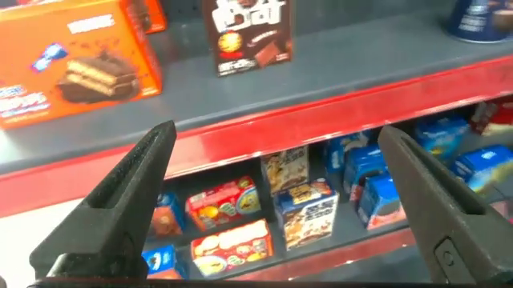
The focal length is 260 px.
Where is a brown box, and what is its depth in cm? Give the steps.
Pixel: (244, 36)
Edge pixels: (209, 38), (291, 38)
Size in the image = 291 - 209 = 82 px
True size ~ 8.8 cm
Depth = focal length * true size / size in the image = 260 * 8.8 / 82 = 27.9 cm
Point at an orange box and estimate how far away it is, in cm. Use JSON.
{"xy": [71, 60], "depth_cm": 24.0}
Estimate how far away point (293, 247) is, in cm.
54.6
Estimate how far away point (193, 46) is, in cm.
35.7
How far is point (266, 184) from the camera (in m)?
0.626
